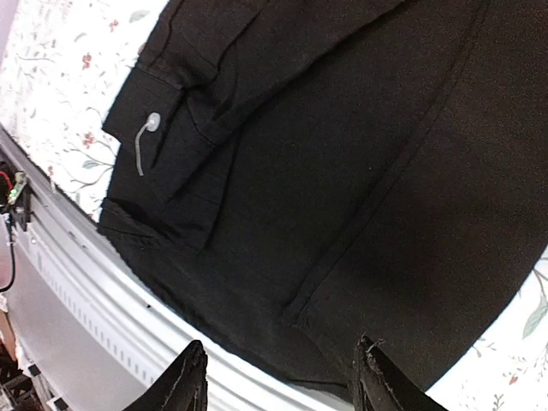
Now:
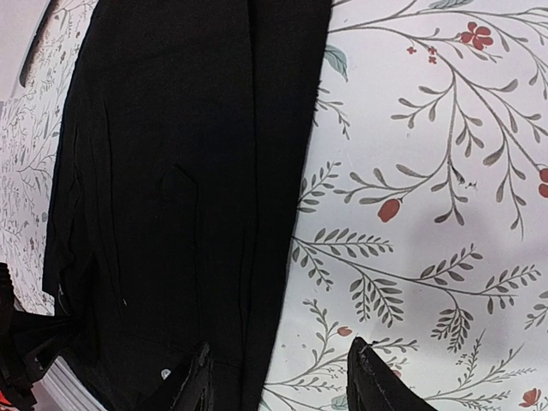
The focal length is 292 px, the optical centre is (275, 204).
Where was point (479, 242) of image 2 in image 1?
out of view
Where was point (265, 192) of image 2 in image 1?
out of view
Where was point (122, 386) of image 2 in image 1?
[260, 274]
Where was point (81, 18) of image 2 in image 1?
out of view
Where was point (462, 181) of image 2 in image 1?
out of view
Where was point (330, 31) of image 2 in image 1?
out of view
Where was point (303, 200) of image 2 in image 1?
out of view
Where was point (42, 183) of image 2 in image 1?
out of view
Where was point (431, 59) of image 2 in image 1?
out of view
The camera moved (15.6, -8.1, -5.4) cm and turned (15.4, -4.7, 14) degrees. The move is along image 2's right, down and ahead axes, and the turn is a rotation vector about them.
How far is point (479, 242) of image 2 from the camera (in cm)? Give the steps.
Same point in image 1: out of view, so can't triangulate
Depth by eye ≈ 10.1 cm
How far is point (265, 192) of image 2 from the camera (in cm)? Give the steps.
Same point in image 1: out of view, so can't triangulate
Depth by eye ≈ 13.8 cm
